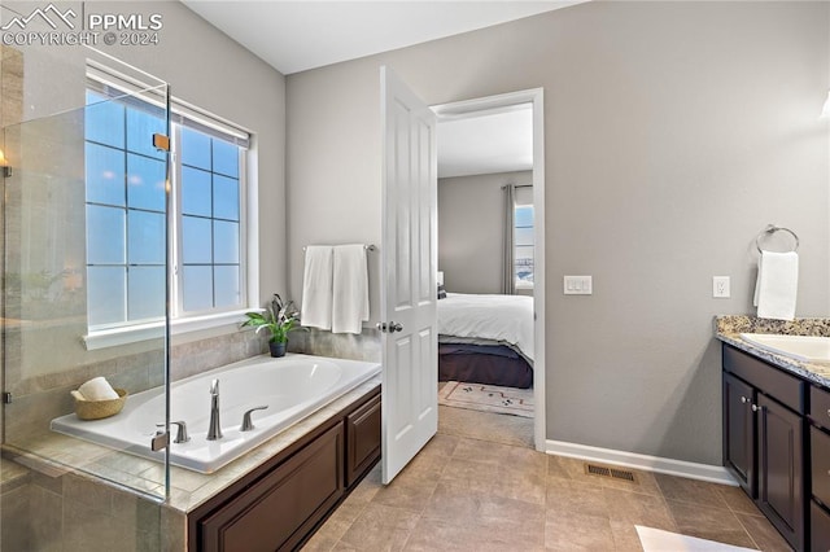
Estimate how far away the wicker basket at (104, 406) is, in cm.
154.2
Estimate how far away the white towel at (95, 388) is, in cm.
157.7
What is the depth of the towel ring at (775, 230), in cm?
201.4
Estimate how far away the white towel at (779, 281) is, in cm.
193.0
